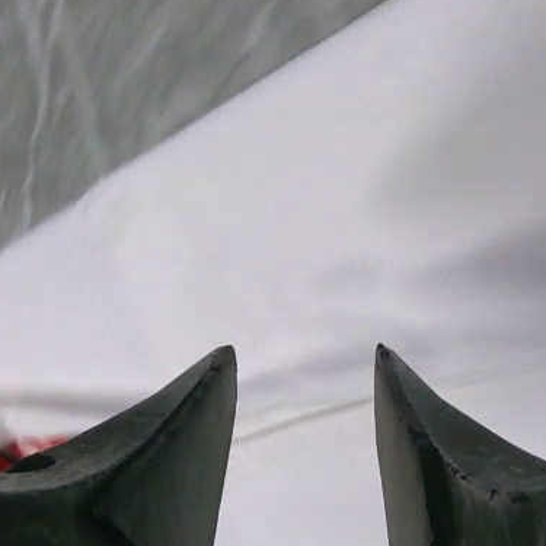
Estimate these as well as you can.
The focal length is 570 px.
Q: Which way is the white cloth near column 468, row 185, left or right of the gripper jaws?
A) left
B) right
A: B
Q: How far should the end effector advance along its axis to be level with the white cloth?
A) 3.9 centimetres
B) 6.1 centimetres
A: B
